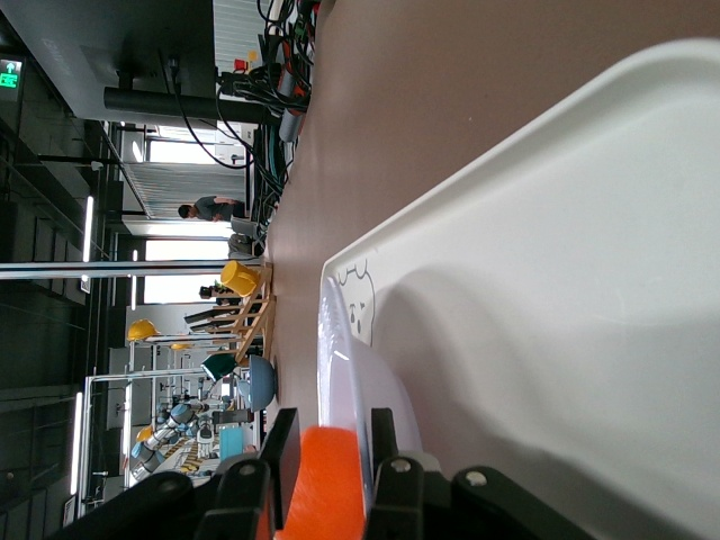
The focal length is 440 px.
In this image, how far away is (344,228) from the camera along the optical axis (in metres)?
0.40

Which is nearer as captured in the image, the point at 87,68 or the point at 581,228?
the point at 581,228

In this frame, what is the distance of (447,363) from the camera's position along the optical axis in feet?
0.66

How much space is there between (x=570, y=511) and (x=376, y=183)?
236 mm

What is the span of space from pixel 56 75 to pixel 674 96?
1.02 m

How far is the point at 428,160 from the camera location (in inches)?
9.13

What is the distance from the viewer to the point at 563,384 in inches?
5.10

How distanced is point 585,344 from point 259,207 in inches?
41.63

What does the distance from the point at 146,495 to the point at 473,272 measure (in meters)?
0.13

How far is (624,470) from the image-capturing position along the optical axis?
0.11m

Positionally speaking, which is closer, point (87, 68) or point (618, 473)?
point (618, 473)

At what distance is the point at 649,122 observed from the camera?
0.332 feet

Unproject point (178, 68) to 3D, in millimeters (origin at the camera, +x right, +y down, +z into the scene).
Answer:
(-339, -374, 793)

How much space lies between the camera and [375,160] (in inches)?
12.48

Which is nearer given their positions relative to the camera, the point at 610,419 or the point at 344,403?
the point at 610,419

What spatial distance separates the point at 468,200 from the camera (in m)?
0.18

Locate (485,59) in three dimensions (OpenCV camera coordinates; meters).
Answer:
(0.051, -0.088, 0.179)

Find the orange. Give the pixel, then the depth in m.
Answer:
(326, 484), 0.173 m
